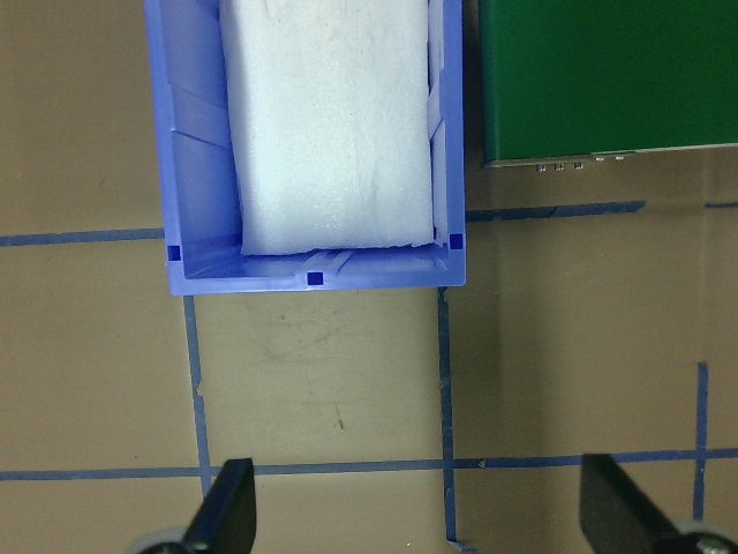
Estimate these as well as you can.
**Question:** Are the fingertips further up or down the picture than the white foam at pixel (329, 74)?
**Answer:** down

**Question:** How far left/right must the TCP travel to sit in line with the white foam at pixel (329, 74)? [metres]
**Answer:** left 0.050 m

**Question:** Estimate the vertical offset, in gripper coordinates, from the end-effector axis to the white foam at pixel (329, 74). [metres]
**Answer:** up 0.193 m

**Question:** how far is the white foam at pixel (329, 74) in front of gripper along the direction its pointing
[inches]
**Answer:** around 12.0 in

